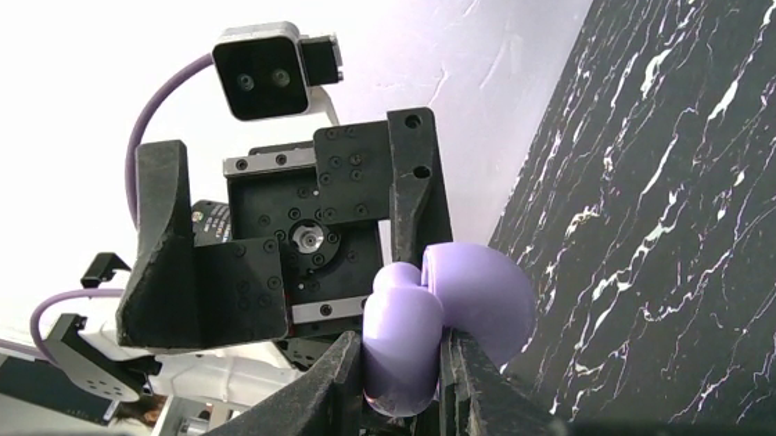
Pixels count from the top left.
How long would the purple pod at (484,292) be if I held it up to a ruler? Reply in plain English.
=> I'd put the purple pod at (484,292) at 1.4 inches.
Checking: how far is the purple pod at (484,292) from my camera right now? Reply in plain English.
=> Around 5.4 inches.
Jaw opening for the purple pod at (484,292)? Reply in plain English.
=> It measures about 0.9 inches.
